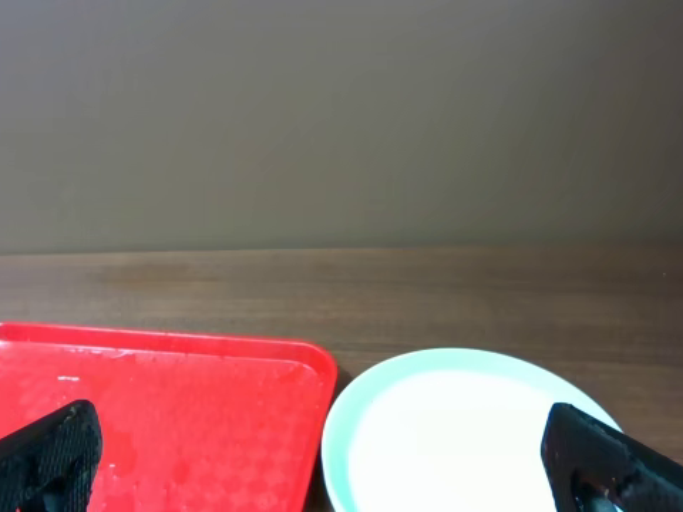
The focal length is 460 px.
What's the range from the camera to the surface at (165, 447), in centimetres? About 32.9 cm
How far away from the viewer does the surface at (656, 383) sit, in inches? About 14.6 in
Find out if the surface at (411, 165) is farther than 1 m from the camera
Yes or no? No
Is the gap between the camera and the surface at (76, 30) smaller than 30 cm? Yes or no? No
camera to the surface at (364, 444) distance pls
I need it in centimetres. About 31.4 cm
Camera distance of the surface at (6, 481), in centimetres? About 6.6 cm
